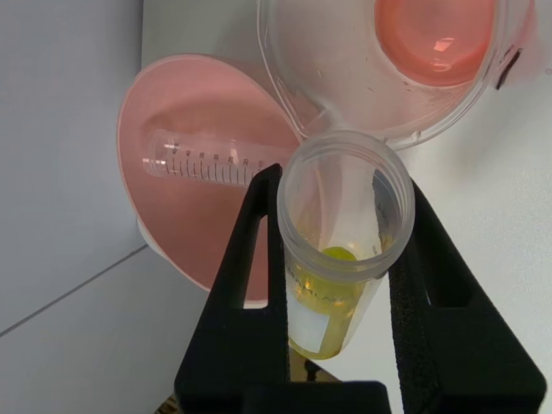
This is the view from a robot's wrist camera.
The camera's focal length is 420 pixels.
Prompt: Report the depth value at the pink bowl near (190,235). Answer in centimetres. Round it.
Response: Looks like 30 centimetres.

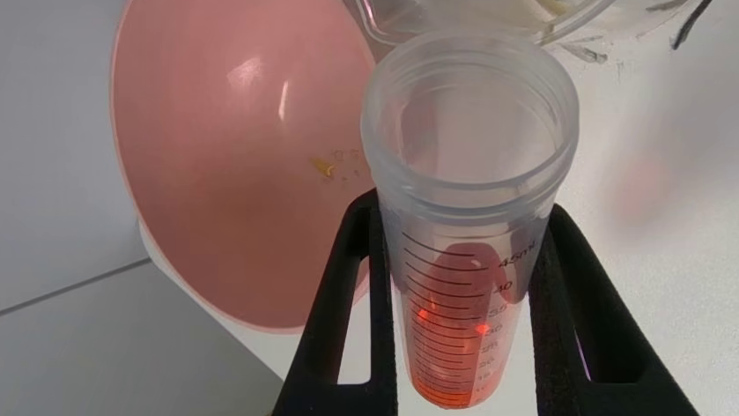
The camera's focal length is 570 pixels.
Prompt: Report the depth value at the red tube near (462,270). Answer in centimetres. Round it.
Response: Looks like 10 centimetres.

